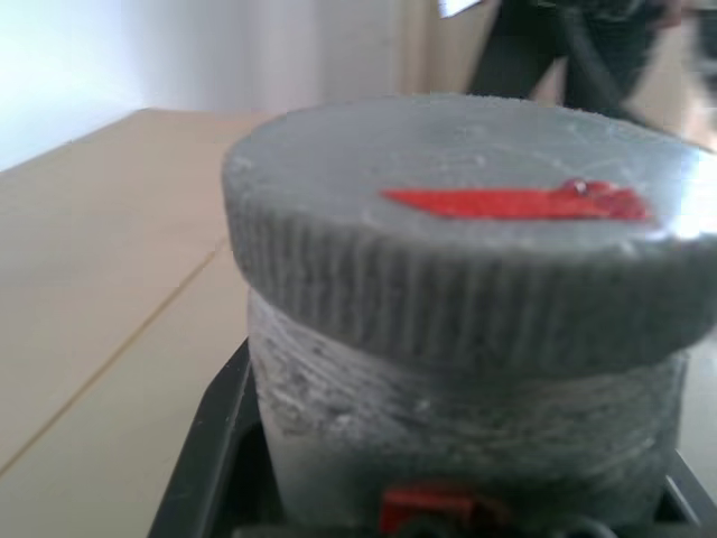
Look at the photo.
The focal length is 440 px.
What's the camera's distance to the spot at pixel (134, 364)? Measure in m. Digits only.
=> 0.285
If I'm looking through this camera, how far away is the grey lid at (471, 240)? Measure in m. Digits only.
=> 0.049
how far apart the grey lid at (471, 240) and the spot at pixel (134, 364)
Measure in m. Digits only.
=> 0.292
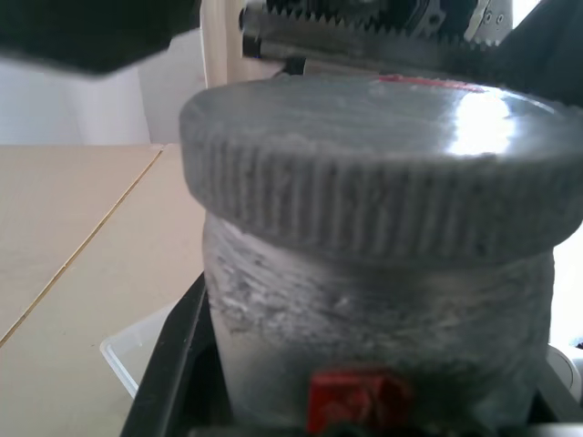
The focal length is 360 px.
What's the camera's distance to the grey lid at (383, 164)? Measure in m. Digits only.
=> 0.048
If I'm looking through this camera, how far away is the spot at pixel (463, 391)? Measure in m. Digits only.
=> 0.059
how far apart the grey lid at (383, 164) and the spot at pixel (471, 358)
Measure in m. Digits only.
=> 0.036
